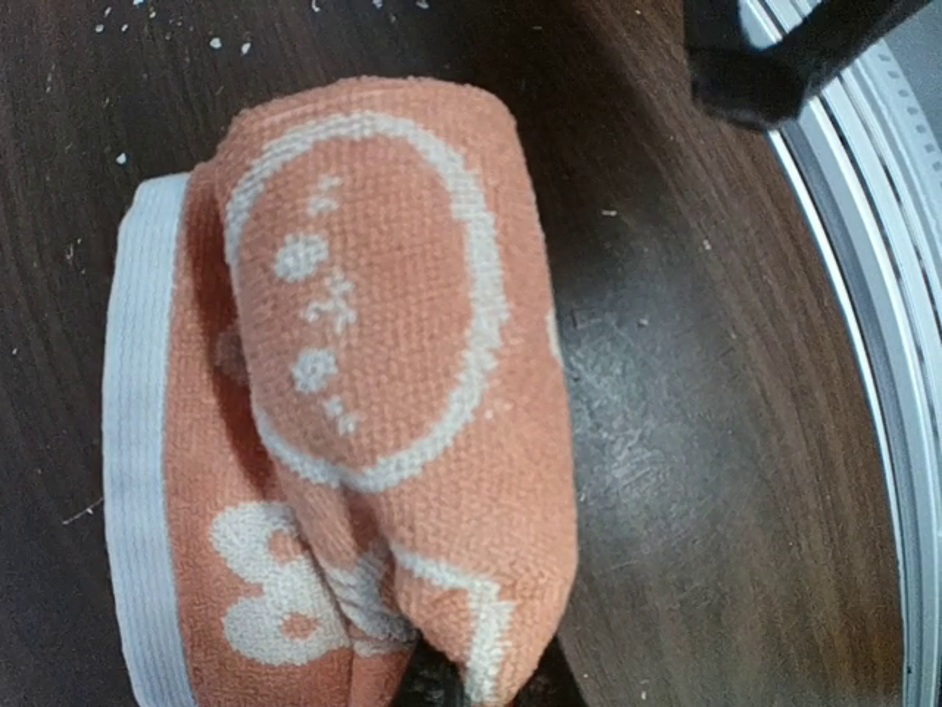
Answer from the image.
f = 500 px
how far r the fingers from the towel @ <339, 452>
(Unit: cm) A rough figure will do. Looks like 6 cm.
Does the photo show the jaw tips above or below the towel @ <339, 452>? In the photo, the jaw tips are below the towel @ <339, 452>.
